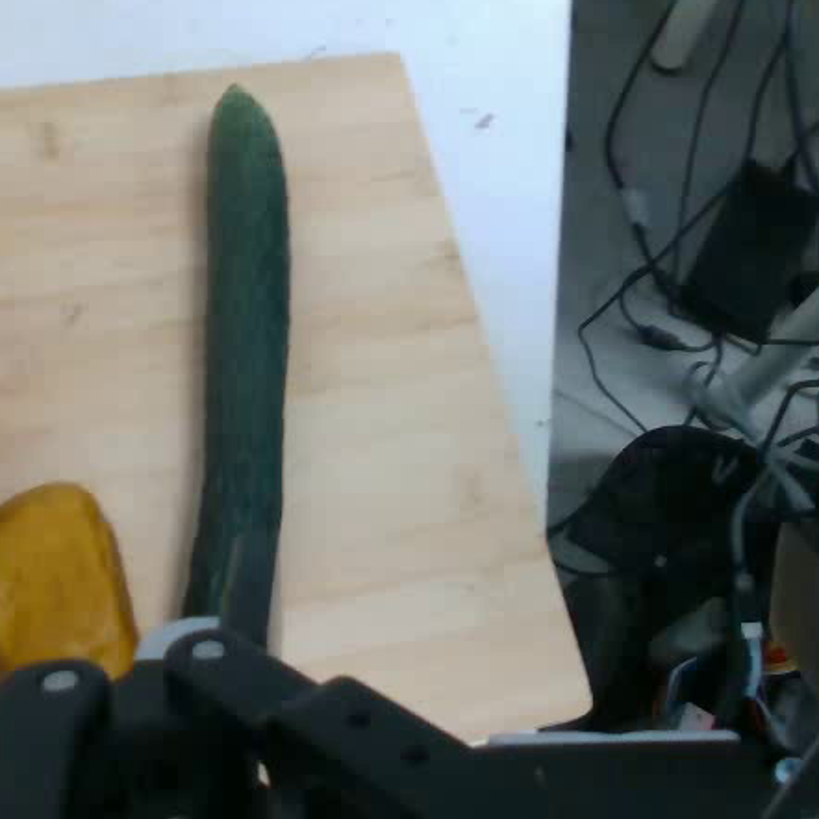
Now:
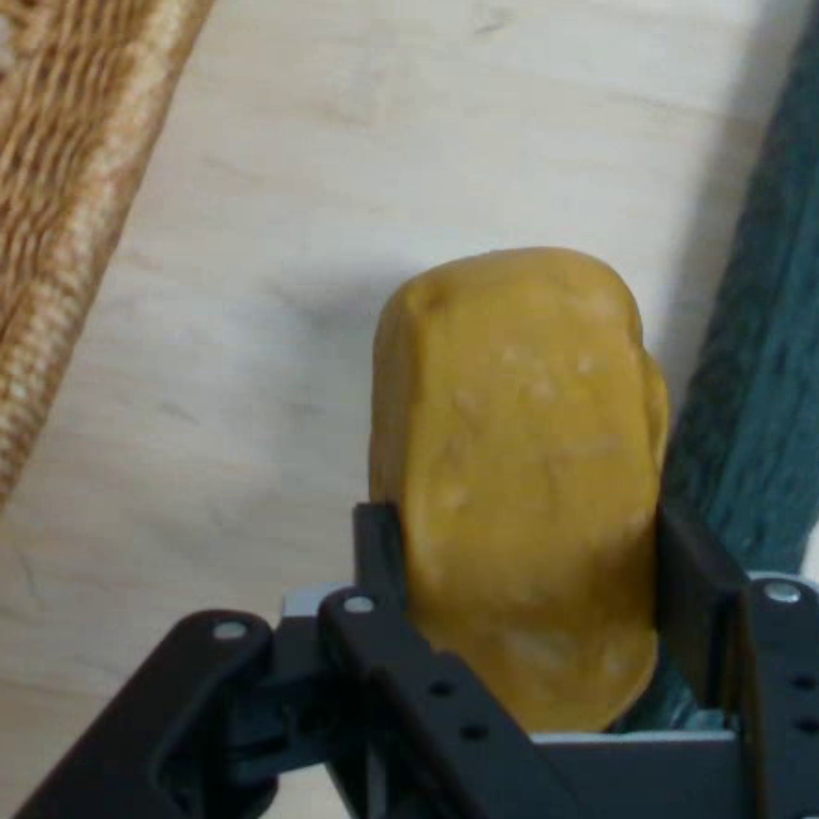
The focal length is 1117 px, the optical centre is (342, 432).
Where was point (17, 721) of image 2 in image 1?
out of view
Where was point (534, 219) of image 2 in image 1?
[132, 405]
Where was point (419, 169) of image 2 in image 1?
[61, 402]
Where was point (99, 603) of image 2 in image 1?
out of view
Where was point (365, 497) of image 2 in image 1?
hidden
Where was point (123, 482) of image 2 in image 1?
out of view
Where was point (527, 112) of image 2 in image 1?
[108, 352]
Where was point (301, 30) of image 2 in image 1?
out of view
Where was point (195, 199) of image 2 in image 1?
out of view
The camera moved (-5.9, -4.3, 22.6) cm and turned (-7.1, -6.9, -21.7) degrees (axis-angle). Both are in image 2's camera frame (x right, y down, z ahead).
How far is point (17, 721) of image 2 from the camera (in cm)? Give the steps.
Match in image 1: out of view, so can't triangulate
Depth ≈ 24.1 cm
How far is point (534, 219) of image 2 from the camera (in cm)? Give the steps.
Match in image 1: (132, 405)
Lens distortion: small
With the camera's turn undone = (132, 405) rotated by (7.1, 6.9, 21.7) degrees = (315, 219)
Disparity in x = 315 − 534 = -219 px
Pixels from centre = 315 − 342 = -27 px
Depth = (focal length × move right − pixels from centre × move ahead) ÷ disparity = (1117 × (-5.9) − (-27) × 22.6) ÷ (-219) = (-6590.3 − (-610.2)) ÷ (-219) = -5980.1 ÷ (-219) = 27.3 cm
